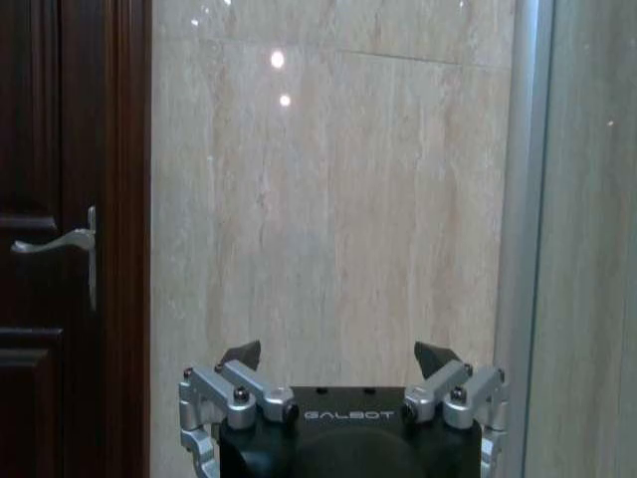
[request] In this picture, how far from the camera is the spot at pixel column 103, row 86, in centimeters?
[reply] 42 centimetres
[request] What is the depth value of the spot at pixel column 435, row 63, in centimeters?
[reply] 46 centimetres
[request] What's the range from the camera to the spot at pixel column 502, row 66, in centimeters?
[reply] 47 centimetres
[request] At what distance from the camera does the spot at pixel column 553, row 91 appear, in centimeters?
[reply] 44 centimetres
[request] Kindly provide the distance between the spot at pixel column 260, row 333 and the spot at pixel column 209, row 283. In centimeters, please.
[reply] 9 centimetres
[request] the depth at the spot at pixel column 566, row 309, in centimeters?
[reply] 49 centimetres
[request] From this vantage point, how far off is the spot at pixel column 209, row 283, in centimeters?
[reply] 45 centimetres
